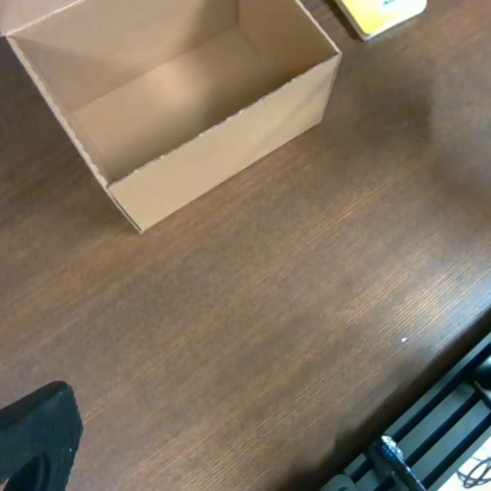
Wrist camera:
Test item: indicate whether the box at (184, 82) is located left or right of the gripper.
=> left
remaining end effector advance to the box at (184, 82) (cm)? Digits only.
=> 36.6
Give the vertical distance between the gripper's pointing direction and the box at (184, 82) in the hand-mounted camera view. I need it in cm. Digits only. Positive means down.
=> -2.8
